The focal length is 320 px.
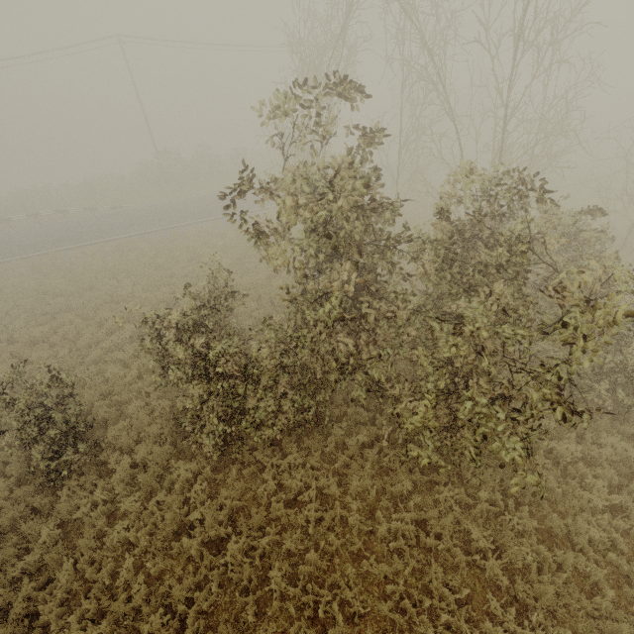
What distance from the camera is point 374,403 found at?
911 cm

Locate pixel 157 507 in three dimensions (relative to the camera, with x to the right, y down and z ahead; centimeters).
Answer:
(-390, 465, 772)

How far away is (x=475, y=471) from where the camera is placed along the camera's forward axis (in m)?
7.52

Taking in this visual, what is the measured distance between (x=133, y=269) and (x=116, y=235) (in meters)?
6.98

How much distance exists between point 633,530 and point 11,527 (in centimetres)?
1386

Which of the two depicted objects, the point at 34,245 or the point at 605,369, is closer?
the point at 605,369

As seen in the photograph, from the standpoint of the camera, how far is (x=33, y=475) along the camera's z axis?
8.72 metres

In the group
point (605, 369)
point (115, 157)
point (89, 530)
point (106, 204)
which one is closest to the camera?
point (89, 530)

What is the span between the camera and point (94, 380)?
11.0 metres

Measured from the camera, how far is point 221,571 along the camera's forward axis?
654 centimetres

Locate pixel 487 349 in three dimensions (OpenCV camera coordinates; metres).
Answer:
(2.47, 0.47, 4.59)

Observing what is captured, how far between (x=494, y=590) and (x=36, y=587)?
9.19 m

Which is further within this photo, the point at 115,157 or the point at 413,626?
the point at 115,157

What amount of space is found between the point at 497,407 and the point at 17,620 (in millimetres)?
9418

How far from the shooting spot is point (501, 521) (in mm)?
6934

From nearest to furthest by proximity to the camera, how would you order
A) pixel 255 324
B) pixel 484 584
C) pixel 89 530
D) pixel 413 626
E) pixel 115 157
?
pixel 413 626, pixel 484 584, pixel 89 530, pixel 255 324, pixel 115 157

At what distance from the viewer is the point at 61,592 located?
6441 millimetres

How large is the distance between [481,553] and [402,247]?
14.2m

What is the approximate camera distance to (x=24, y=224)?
89.1 ft

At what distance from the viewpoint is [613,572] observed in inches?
242

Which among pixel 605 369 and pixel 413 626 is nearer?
pixel 413 626
